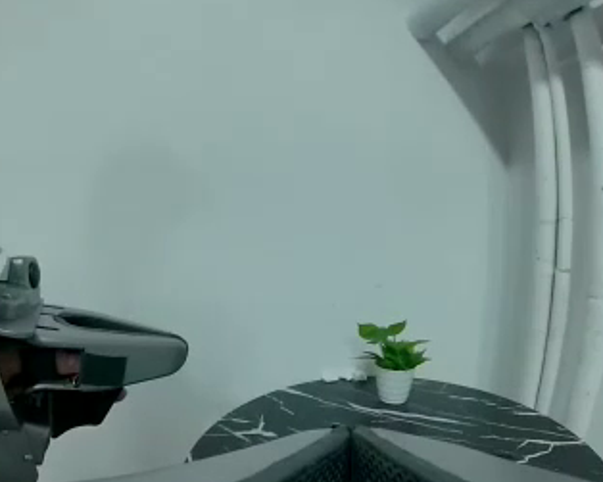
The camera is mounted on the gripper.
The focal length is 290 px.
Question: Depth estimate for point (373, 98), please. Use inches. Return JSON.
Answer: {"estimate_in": 35.1}

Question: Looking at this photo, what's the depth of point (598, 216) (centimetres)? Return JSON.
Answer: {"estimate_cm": 53.3}

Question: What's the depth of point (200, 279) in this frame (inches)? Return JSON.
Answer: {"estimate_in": 28.7}

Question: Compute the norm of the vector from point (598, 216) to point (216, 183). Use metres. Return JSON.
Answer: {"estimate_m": 1.010}

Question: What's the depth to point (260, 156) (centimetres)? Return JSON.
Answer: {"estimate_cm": 78.8}

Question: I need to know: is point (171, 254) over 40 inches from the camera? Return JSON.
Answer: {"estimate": false}

